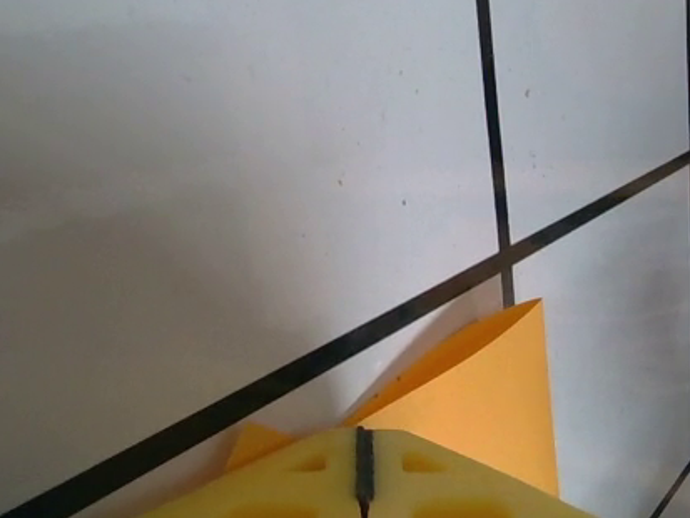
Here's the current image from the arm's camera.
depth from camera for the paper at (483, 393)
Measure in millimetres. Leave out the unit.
117

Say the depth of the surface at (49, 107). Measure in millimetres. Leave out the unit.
64

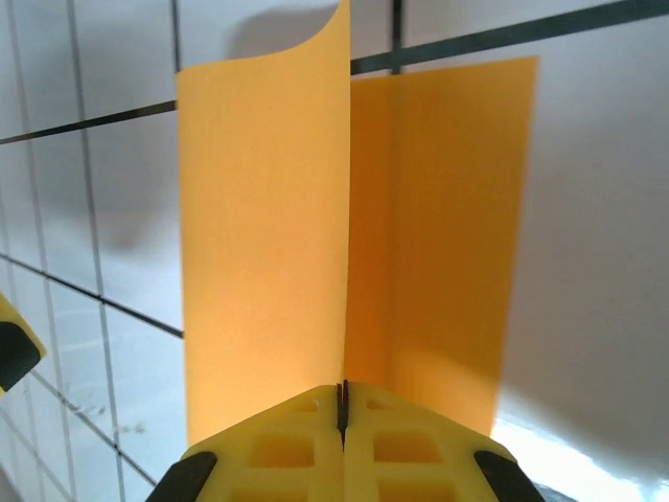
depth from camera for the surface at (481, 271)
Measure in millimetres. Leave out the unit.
96

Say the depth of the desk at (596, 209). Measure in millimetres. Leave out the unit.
80

